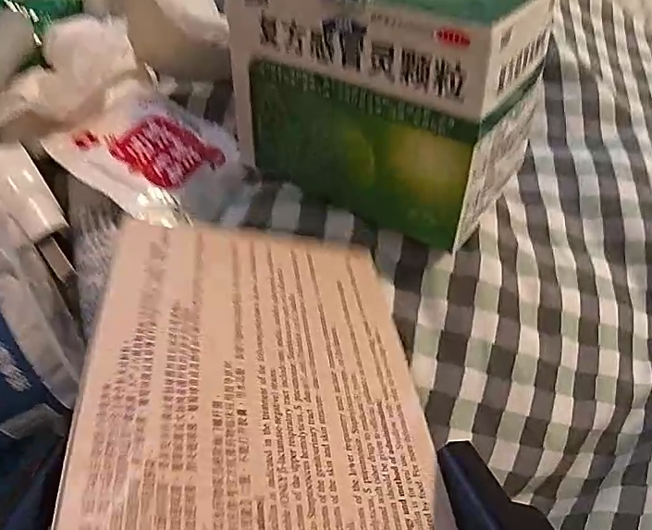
Determine whether pixel (639, 58) or pixel (64, 74) is closer to the camera. Answer in a sentence.
The nearer one is pixel (64, 74).
Determine whether pixel (570, 431) or pixel (556, 223) is closer to the camera. Answer in a sentence.
The nearer one is pixel (570, 431).
Determine whether pixel (23, 427) or pixel (492, 156) is closer to the camera. Answer in a sentence.
The nearer one is pixel (23, 427).
